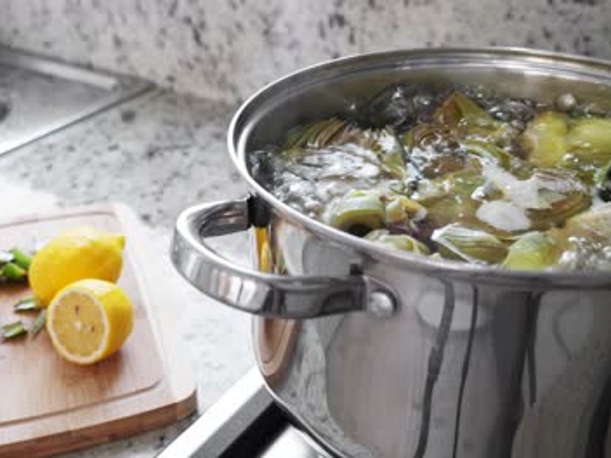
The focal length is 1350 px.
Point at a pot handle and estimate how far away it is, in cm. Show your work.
Location: (261, 283)
Edge pixels: (174, 238), (389, 314)
Apparent size = √((389 - 174)² + (314 - 238)²) = 228 px
Actual size ≈ 11.5 cm
Depth = focal length · actual size / apparent size = 1350 · 11.5 / 228 = 68.1 cm
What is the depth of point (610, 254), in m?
0.723
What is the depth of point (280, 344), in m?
0.742
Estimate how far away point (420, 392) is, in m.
0.691
